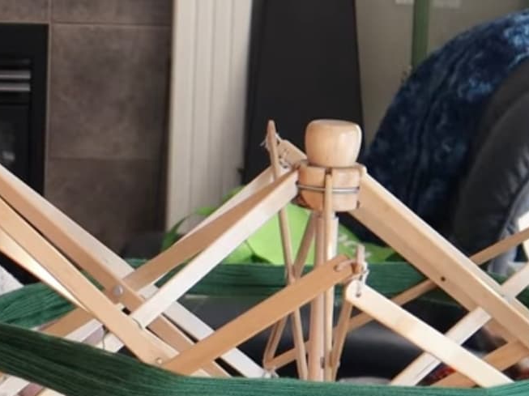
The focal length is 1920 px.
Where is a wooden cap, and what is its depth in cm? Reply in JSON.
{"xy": [332, 142], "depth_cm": 125.4}
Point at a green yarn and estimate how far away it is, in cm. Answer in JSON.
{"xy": [258, 288], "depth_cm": 148.8}
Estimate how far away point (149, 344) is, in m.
1.227
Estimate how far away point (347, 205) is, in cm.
126.4
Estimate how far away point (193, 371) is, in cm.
122.2
